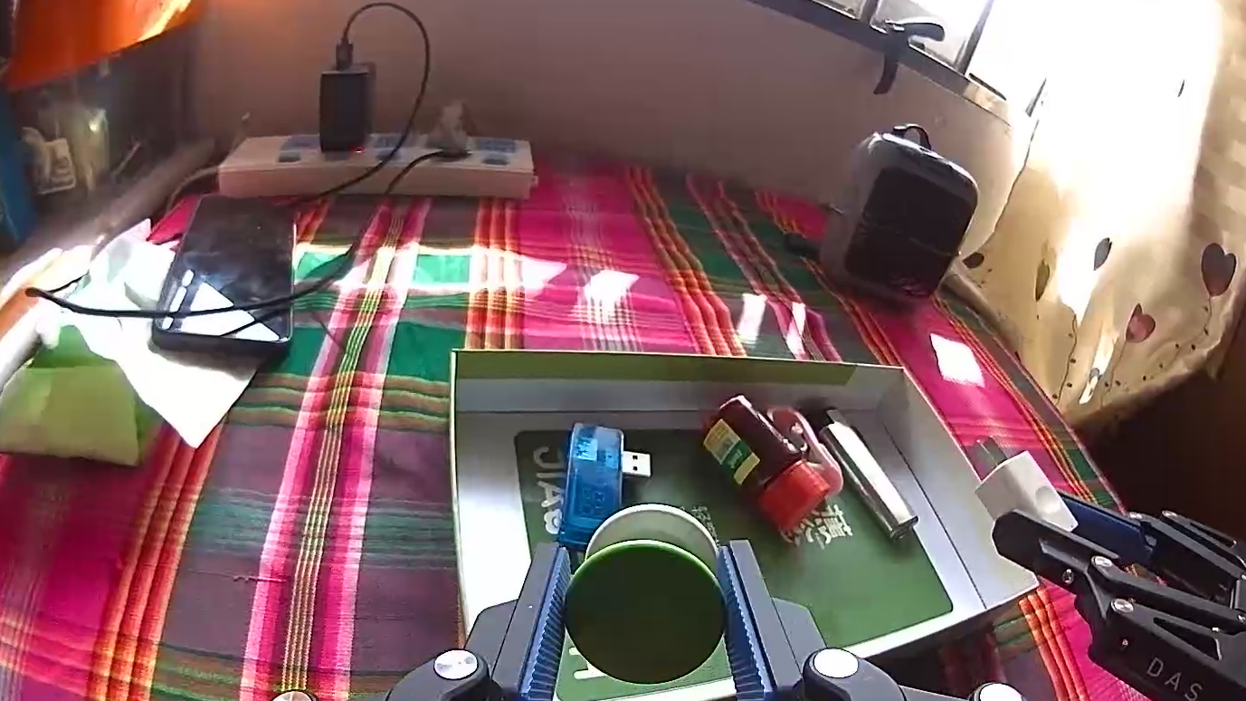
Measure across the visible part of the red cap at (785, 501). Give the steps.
Actual size ≈ 2.9 cm
Endpoints: (768, 518), (818, 471)
Apparent size = √((818 - 768)² + (518 - 471)²) = 69 px
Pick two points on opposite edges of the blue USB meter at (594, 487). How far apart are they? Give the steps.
Actual size ≈ 2.2 cm
Endpoints: (564, 484), (621, 491)
Apparent size = √((621 - 564)² + (491 - 484)²) = 57 px
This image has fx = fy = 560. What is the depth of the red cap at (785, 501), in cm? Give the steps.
Depth = focal length · actual size / apparent size = 560 · 2.9 / 69 = 23.5 cm
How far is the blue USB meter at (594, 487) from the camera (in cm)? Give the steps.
Depth = focal length · actual size / apparent size = 560 · 2.2 / 57 = 21.6 cm
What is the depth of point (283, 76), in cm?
38.5
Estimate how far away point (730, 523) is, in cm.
23.1
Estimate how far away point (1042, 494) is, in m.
0.172
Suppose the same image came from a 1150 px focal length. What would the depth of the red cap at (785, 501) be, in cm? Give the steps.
Depth = focal length · actual size / apparent size = 1150 · 2.9 / 69 = 48.3 cm
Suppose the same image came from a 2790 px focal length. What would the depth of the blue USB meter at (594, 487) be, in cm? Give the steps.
Depth = focal length · actual size / apparent size = 2790 · 2.2 / 57 = 107.7 cm
